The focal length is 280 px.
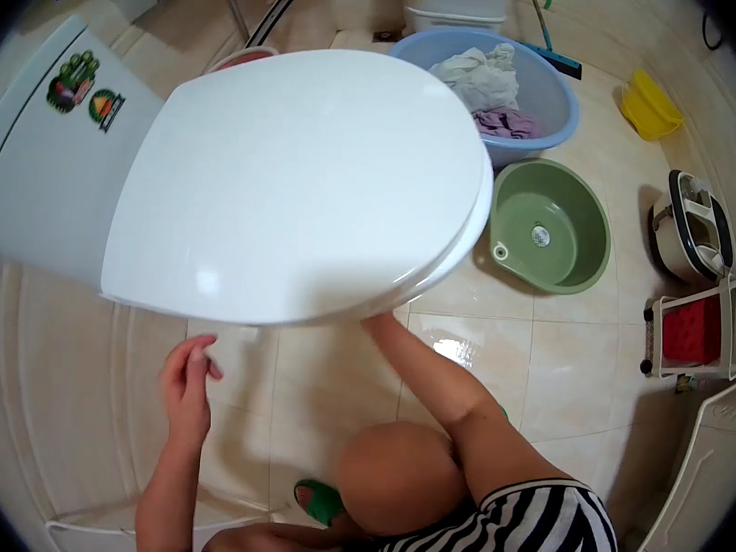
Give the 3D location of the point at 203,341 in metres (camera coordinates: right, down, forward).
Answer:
(-0.173, 0.069, 0.257)

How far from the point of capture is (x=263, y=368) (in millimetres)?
628

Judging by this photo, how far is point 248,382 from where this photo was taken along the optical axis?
62.9cm

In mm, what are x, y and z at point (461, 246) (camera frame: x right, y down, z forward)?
(83, -26, 241)

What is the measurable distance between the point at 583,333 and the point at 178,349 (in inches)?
30.64

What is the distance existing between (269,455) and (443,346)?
20.03 inches

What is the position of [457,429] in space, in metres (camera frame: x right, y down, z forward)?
(0.124, 0.210, 0.333)

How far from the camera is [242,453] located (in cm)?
59.1

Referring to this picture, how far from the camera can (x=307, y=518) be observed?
0.489m

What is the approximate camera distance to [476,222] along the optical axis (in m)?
0.243

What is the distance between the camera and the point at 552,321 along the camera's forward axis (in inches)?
22.38

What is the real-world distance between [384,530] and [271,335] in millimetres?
496

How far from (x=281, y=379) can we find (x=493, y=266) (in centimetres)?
56.3

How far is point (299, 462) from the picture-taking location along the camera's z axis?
56.0 cm

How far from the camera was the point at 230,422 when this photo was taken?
2.031ft

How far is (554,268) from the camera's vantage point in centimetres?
59.4

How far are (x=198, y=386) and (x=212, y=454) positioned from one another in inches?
24.28

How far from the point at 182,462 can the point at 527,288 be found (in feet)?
2.362
